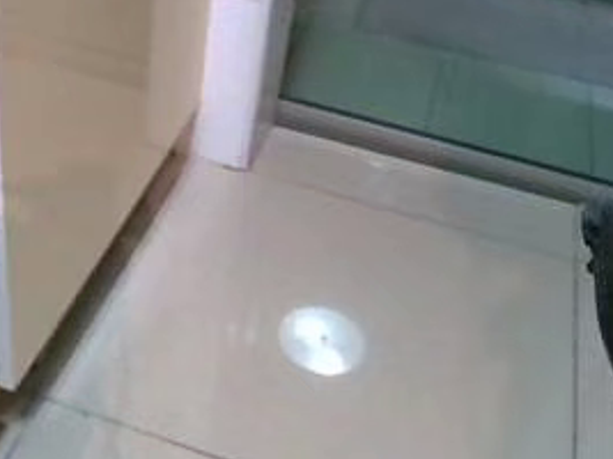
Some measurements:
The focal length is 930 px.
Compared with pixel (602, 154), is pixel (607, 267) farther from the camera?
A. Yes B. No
B
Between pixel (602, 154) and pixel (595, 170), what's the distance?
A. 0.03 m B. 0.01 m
A
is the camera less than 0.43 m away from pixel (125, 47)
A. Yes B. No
B
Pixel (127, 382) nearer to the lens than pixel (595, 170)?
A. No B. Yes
B
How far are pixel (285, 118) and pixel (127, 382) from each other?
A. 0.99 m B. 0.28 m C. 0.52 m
C
